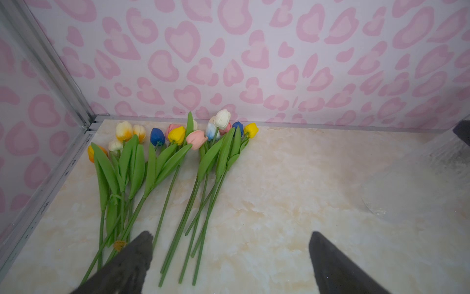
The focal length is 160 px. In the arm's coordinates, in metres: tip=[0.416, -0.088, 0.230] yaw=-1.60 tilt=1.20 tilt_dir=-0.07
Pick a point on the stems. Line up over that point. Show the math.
Stems: pixel (204, 229)
Going straight down, the gripper lands at: (214, 282)
Gap right in the image ≈ -0.021 m
Gap up in the image ≈ 0.069 m
Image right, in the arm's axes = (cos(yaw), sin(yaw)) = (cos(-1.60), sin(-1.60)) = (-0.029, -1.000)
Image up, in the arm's axes = (-sin(yaw), cos(yaw)) = (1.000, -0.029)
Move = gap right × image right + gap up × image up = -0.021 × (-0.029, -1.000) + 0.069 × (1.000, -0.029) = (0.070, 0.019) m
New position = tip + move = (0.416, -0.088) + (0.070, 0.019) = (0.486, -0.069) m
Length of the move = √(0.070² + 0.019²) = 0.073 m
Lined up to begin with (within 0.02 m)? 0.073 ≥ 0.02, so no
